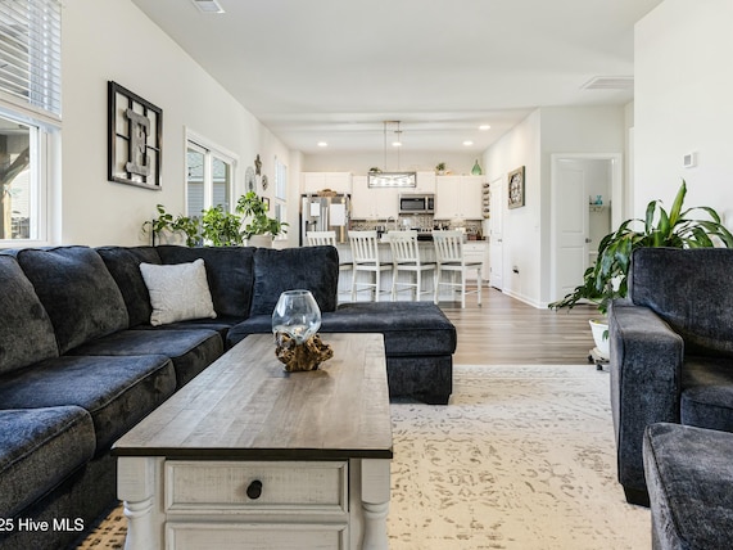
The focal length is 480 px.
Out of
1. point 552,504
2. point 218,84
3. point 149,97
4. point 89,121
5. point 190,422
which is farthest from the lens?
point 218,84

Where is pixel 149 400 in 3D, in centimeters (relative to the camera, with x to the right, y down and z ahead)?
(-80, 46, 180)

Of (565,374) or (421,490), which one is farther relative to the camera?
(565,374)

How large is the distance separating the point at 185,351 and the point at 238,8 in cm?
280

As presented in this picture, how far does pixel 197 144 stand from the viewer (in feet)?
16.5

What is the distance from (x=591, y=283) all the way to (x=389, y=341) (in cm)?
158

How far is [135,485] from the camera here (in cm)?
103

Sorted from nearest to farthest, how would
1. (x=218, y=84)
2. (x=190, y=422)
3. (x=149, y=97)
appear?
(x=190, y=422) < (x=149, y=97) < (x=218, y=84)

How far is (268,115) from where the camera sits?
22.4ft

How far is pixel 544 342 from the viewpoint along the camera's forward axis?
4281 mm

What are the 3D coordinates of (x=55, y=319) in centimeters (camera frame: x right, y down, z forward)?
(-135, 19, 213)

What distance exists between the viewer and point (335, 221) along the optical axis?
9.65 meters

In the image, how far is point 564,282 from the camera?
649 cm

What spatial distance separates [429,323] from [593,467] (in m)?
1.07

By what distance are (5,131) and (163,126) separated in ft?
5.23

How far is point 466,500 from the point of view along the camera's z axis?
1.71 metres

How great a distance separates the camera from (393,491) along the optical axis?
1.78m

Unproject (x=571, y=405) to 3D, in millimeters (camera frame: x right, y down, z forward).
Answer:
(1158, 734, 2693)

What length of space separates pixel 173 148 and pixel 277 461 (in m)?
3.98

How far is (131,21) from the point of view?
12.0ft

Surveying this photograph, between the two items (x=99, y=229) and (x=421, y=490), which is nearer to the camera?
(x=421, y=490)

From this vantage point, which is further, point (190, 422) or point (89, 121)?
point (89, 121)

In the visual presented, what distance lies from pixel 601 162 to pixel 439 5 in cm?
478
